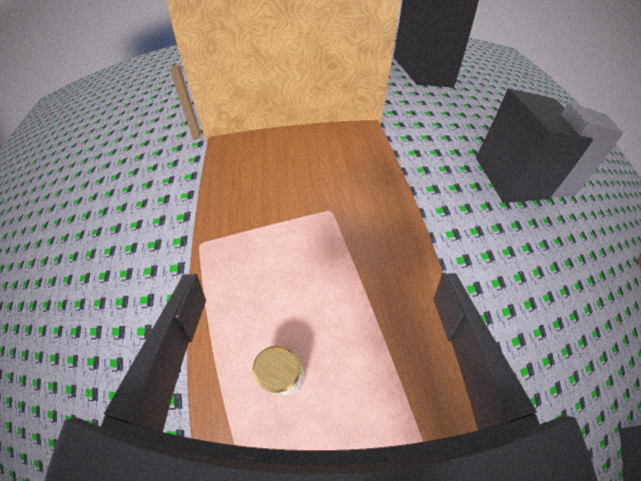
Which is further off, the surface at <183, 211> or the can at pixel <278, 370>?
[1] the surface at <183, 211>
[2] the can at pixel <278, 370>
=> [1] the surface at <183, 211>
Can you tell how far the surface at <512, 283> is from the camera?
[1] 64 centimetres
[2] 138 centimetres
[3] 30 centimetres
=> [2] 138 centimetres
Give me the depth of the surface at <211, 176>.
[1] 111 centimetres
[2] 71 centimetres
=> [2] 71 centimetres
